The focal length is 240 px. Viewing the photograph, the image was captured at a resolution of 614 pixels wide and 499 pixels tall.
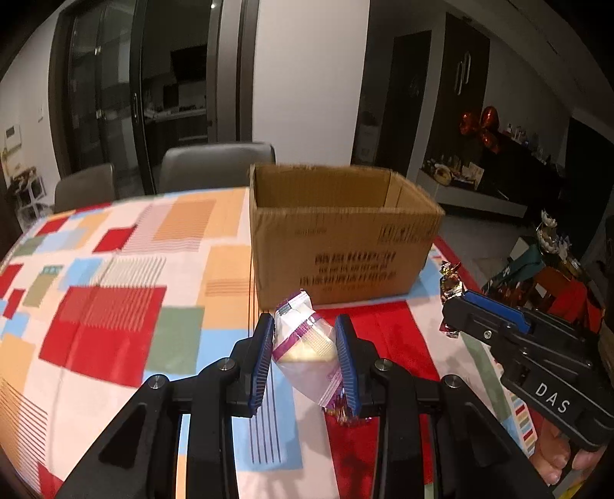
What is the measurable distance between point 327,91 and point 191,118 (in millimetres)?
2456

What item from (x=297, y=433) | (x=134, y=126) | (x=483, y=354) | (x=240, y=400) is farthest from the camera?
(x=134, y=126)

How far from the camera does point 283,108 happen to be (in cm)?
108.6

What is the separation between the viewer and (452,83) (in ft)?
4.89

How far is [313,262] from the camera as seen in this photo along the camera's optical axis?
26.4cm

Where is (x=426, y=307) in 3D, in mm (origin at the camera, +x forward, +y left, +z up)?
(335, -194, -73)

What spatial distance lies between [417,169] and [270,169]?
251.1 cm

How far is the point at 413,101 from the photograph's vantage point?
6.822 feet

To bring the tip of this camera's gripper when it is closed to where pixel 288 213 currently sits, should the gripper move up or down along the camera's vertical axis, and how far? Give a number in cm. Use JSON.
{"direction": "up", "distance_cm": 7.9}

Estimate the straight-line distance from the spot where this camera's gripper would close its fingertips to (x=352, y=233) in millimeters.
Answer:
141

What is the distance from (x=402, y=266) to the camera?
0.30 meters

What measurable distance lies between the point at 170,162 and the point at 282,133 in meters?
0.78

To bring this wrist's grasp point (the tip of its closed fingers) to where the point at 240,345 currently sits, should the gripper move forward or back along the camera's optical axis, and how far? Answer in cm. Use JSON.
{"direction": "back", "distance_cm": 3.8}

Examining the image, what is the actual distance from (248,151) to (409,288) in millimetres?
566

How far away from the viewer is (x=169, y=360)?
239 mm

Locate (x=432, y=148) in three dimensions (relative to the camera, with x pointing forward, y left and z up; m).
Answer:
(2.011, -1.344, 1.184)

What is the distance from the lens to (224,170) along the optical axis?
0.63 meters

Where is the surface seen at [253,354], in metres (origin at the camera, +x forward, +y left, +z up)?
(0.085, 0.020, -0.036)

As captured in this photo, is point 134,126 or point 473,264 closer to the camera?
point 134,126

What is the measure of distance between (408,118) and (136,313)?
3058 millimetres

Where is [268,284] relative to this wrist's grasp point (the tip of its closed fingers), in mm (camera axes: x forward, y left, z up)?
(144, 43, 8)

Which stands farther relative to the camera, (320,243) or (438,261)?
(438,261)

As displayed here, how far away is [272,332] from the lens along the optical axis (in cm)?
11.2

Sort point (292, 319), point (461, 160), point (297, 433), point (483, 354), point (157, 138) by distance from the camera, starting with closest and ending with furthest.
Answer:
point (292, 319) < point (297, 433) < point (483, 354) < point (461, 160) < point (157, 138)

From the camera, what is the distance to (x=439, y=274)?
1.295ft

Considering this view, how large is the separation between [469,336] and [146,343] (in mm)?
471
